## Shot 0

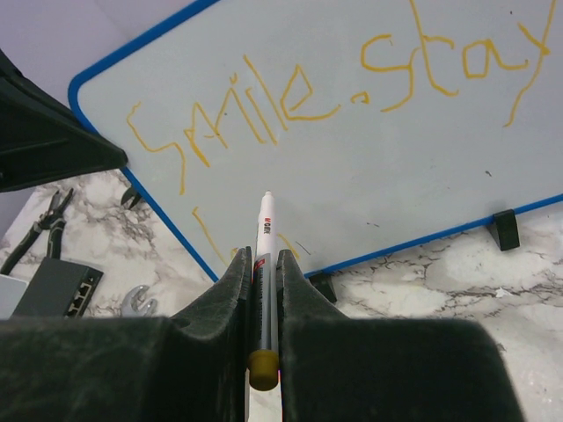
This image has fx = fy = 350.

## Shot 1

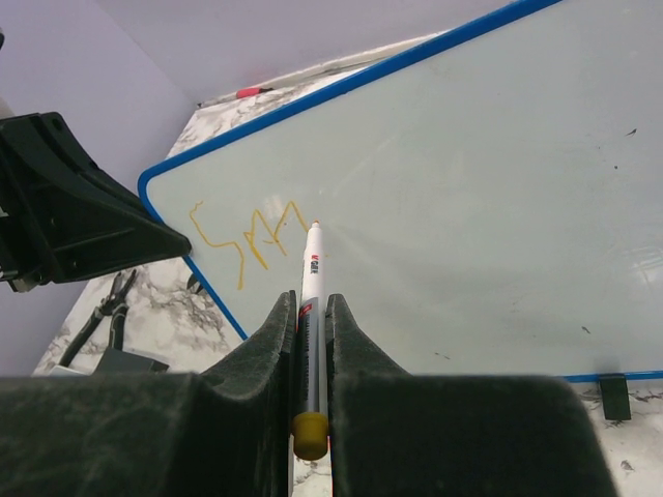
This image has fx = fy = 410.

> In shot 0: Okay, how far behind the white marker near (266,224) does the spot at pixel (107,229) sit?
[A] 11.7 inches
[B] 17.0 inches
[A]
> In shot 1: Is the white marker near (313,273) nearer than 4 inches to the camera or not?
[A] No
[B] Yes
[A]
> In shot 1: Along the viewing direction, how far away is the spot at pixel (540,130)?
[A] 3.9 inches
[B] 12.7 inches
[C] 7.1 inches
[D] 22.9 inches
[C]
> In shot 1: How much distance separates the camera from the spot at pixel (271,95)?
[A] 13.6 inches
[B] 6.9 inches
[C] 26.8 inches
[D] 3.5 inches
[C]
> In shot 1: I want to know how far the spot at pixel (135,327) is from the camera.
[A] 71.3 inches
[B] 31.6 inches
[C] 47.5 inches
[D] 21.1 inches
[D]
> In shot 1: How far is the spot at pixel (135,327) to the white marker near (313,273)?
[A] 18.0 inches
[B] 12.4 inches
[A]
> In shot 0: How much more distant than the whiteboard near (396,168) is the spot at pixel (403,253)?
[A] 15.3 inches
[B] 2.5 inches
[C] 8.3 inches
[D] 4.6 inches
[B]
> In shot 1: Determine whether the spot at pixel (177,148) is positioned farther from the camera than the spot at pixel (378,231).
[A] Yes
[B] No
[A]
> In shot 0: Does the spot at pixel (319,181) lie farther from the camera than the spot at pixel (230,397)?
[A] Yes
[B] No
[A]
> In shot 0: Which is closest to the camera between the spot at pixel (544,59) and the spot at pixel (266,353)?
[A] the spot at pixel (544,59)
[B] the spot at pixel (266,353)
[B]
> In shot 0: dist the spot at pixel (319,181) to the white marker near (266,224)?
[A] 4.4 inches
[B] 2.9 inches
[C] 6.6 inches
[B]
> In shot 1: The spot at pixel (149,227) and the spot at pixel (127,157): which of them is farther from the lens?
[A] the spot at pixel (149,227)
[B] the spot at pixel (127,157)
[B]
